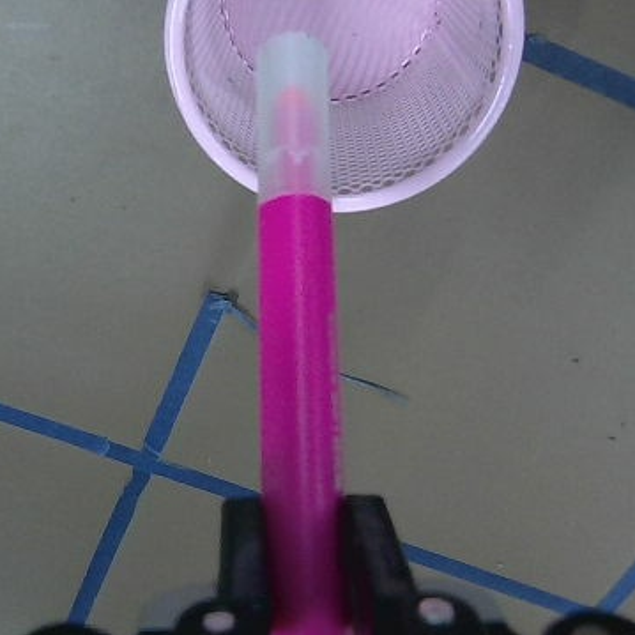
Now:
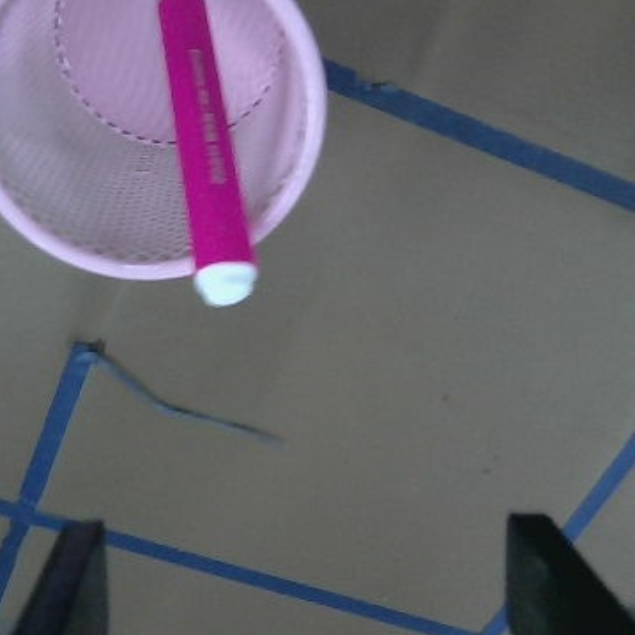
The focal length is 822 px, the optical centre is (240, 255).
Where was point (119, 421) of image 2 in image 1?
[245, 373]
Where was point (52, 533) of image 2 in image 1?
[174, 484]
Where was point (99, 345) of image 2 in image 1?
[232, 295]
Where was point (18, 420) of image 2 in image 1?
[148, 368]
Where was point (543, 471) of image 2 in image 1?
out of view
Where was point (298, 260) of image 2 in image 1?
[434, 214]
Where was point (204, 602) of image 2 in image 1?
hidden
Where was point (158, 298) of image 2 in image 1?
hidden
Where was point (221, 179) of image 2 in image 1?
moved
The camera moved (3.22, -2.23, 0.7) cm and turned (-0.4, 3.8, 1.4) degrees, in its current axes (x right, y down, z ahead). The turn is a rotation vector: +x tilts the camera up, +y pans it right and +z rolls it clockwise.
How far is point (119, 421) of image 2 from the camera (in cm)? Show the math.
Same point in image 1: (245, 373)
Lens distortion: small
With the camera's turn undone = (245, 373) rotated by (0.4, -3.8, -1.4) degrees = (193, 368)
Disparity in x = 193 - 119 = 74 px
Pixels from centre = 193 - 240 = -47 px
Depth = (focal length · move right - pixels from centre · move ahead) / disparity = (822 · 3.22 - (-47) · 0.7) / 74 = (2646.84 - (-32.9)) / 74 = 2679.74 / 74 = 36.2 cm
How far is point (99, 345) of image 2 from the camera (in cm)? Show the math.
Same point in image 1: (232, 295)
Lens distortion: small
With the camera's turn undone = (232, 295) rotated by (0.4, -3.8, -1.4) degrees = (178, 290)
Disparity in x = 178 - 99 = 79 px
Pixels from centre = 178 - 240 = -62 px
Depth = (focal length · move right - pixels from centre · move ahead) / disparity = (822 · 3.22 - (-62) · 0.7) / 79 = (2646.84 - (-43.4)) / 79 = 2690.24 / 79 = 34.1 cm
